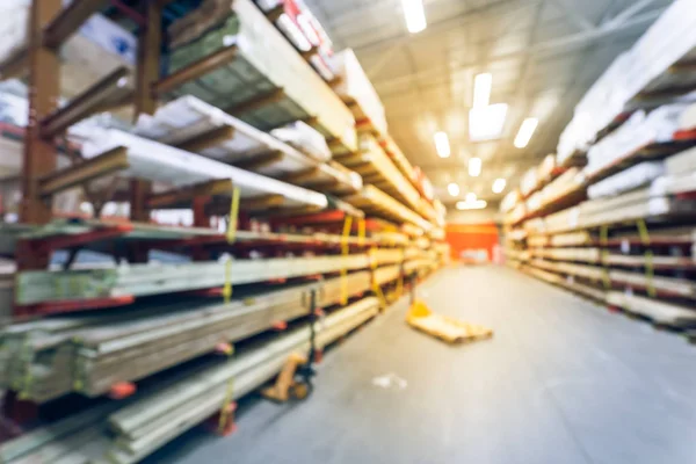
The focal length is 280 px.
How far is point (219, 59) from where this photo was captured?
2064 millimetres

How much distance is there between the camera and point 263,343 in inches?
121

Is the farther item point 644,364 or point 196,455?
point 644,364

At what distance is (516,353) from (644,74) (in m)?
4.30

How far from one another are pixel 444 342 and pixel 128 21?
17.8ft

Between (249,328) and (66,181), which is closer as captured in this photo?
(66,181)

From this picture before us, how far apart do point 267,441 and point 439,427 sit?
1355 millimetres

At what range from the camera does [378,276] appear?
6273 mm

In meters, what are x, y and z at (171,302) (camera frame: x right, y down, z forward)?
(-1.63, 0.64, 2.62)

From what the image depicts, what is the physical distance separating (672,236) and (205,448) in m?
7.27

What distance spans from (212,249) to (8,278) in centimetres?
163

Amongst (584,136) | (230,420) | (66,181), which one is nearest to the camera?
(66,181)

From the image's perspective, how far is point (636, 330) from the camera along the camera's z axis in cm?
497

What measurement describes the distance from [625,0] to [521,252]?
12.9 m

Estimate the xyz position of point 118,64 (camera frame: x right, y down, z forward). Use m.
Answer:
(-2.04, -1.49, 2.54)

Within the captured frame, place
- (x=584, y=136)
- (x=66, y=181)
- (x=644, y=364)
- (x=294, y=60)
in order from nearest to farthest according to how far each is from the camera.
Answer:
(x=66, y=181) → (x=294, y=60) → (x=644, y=364) → (x=584, y=136)

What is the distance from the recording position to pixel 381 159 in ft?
16.8

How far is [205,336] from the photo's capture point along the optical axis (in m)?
2.18

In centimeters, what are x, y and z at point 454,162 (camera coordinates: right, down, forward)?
(533, -347, 1430)

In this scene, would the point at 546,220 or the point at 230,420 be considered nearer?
the point at 230,420

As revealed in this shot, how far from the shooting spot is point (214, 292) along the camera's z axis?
2508 millimetres

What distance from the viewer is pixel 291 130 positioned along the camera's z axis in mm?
2824

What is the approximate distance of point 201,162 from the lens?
2010mm
